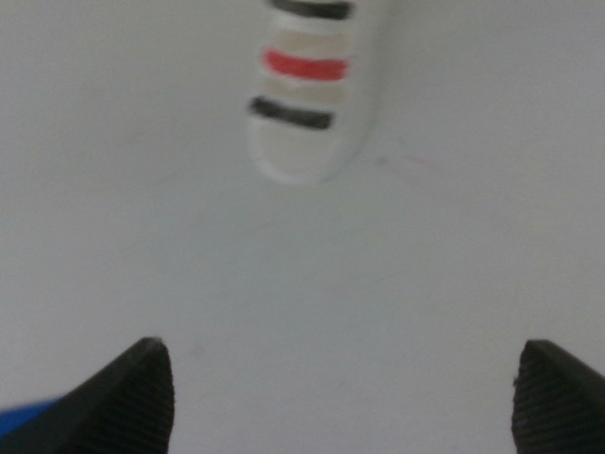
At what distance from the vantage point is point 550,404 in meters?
0.103

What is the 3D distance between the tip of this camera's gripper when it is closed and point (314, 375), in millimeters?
156

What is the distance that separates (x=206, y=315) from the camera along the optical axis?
287mm

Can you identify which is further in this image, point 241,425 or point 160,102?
point 160,102

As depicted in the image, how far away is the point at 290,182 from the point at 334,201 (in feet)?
0.081

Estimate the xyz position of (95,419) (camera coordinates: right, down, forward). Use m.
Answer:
(-0.030, 0.028, 0.082)

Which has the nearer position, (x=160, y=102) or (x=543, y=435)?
(x=543, y=435)

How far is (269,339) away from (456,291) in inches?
3.63

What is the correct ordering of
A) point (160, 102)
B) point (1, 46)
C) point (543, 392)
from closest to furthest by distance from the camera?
1. point (543, 392)
2. point (160, 102)
3. point (1, 46)

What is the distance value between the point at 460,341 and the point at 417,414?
1.50 inches

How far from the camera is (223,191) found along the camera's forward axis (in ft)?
0.959

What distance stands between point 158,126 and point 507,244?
7.37 inches

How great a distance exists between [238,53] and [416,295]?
15.4 centimetres

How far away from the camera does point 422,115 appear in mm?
270

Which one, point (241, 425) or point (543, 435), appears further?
point (241, 425)

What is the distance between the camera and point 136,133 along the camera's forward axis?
310 mm

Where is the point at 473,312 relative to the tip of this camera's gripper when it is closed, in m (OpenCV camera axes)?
(0.069, 0.005, 0.136)

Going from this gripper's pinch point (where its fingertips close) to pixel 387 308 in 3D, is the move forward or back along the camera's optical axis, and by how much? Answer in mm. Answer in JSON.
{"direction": "forward", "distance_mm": 146}

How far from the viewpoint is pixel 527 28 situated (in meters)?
0.263

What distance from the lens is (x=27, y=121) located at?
1.089ft

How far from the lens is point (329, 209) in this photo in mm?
277

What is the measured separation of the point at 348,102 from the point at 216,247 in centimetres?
9.8

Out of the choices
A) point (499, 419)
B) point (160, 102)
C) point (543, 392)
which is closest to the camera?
point (543, 392)

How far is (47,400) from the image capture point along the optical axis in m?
0.307

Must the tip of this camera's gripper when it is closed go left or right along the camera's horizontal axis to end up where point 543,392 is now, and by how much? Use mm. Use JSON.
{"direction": "right", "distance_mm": 37}

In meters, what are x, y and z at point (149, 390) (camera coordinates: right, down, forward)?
(-0.028, 0.029, 0.103)

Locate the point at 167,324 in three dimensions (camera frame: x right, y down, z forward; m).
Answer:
(-0.070, 0.050, 0.293)
